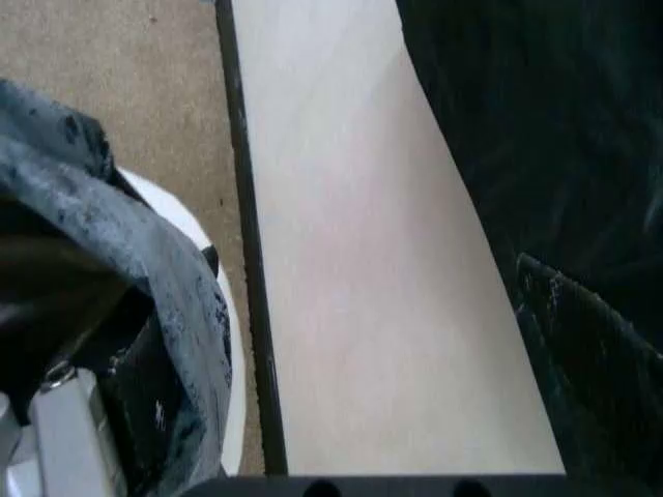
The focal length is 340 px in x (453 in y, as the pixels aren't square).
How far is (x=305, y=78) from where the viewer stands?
419 mm

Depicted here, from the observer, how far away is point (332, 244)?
0.366m

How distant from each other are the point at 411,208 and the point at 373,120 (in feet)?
0.267

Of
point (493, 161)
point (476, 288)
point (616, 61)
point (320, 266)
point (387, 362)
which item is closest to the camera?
point (616, 61)

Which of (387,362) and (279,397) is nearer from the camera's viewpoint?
(387,362)

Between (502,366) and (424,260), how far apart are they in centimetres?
8.0

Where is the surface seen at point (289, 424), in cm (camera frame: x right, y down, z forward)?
(-5.0, 16.5, 42.9)

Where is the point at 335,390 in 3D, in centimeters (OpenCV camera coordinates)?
(0.7, 10.9, 35.2)

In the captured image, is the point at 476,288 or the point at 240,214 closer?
the point at 476,288

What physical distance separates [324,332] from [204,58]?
47.8 centimetres

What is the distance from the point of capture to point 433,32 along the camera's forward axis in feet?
0.574

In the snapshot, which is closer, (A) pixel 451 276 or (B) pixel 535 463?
(B) pixel 535 463

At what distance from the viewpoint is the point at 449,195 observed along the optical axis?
0.822ft

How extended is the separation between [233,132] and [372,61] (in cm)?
34.6

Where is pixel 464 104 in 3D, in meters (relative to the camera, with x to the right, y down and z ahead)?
(0.070, -0.057, 0.173)

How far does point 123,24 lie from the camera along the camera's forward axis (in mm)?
551

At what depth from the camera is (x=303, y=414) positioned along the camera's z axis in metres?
0.404

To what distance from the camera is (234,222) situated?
55.9 centimetres

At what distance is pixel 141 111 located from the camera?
525 mm

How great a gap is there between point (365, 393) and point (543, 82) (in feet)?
0.773

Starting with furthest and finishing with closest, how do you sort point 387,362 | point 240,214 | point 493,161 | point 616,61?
point 240,214
point 387,362
point 493,161
point 616,61

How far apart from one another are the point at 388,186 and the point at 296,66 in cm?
21.5

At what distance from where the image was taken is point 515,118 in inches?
6.20
